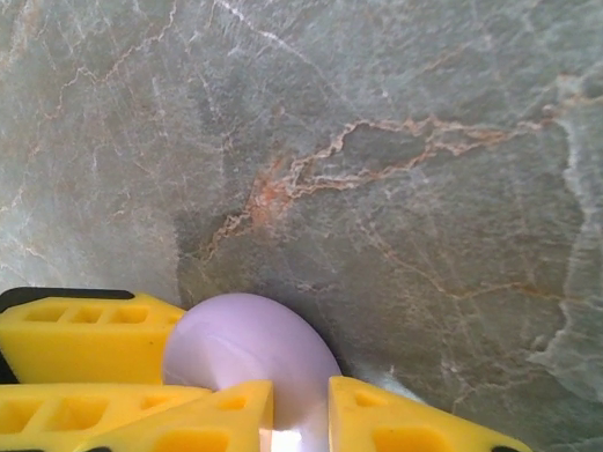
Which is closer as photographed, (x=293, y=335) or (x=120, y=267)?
(x=293, y=335)

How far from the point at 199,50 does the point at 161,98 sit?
0.021 meters

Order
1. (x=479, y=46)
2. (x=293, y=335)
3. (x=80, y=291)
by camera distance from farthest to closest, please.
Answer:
1. (x=80, y=291)
2. (x=293, y=335)
3. (x=479, y=46)

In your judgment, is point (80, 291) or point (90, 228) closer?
point (80, 291)

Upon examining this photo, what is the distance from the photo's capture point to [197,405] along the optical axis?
0.250 ft

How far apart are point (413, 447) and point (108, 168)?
12.5cm

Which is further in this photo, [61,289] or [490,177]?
[61,289]

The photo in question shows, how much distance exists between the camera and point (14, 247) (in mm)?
245

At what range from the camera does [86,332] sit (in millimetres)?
118

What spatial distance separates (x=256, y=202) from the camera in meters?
0.107

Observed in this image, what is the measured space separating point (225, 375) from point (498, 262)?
0.197 ft

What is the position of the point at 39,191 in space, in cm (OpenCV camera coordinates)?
(-11.4, -1.5, 19.5)

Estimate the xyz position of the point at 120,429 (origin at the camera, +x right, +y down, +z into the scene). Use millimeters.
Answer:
(-28, 31, 68)

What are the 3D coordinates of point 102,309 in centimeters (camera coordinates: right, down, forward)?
(-5.9, 2.5, 13.2)

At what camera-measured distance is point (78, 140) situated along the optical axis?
0.157m

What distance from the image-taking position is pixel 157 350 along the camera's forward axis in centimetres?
12.1

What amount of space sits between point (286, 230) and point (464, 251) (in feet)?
0.134

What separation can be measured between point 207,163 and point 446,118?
0.063 metres

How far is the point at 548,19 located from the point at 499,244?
0.033 meters

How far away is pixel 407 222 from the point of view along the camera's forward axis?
3.23 inches

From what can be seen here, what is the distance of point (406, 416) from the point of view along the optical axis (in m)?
0.072

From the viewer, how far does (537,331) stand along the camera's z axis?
0.073 meters

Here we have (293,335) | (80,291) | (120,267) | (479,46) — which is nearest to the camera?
(479,46)
